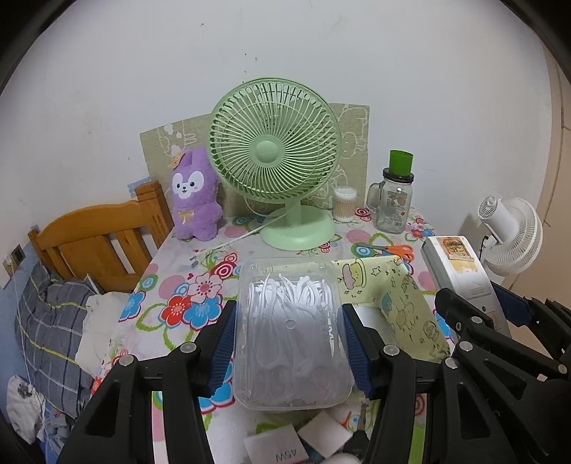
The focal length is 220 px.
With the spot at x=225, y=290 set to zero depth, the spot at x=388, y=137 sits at eleven centimetres.
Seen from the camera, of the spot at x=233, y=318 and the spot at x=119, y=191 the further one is the spot at x=119, y=191.
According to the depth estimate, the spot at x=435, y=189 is fifty-six centimetres from the camera.
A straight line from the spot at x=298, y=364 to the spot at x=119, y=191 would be seventy-one centimetres long.
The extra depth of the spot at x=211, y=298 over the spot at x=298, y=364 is twenty-six centimetres.
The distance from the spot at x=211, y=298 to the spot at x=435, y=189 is sixty-nine centimetres.
